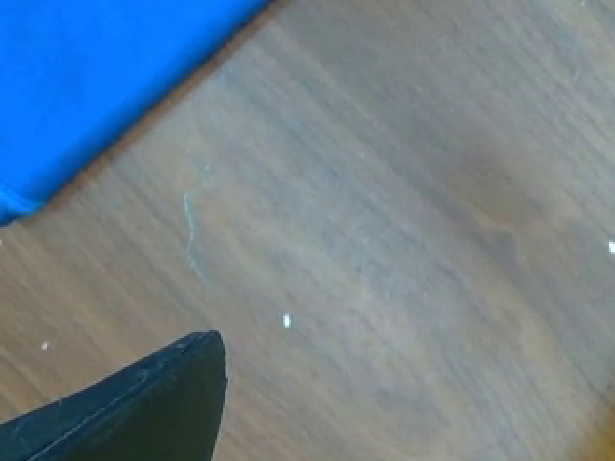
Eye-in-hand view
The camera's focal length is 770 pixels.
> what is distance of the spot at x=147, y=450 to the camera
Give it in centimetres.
11.6 centimetres
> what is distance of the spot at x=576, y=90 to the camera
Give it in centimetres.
29.2 centimetres
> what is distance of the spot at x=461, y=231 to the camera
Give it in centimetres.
31.1 centimetres
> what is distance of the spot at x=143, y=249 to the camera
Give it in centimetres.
34.7 centimetres
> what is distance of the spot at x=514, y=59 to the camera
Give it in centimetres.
29.7 centimetres
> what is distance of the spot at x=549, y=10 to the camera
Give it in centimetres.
29.1 centimetres
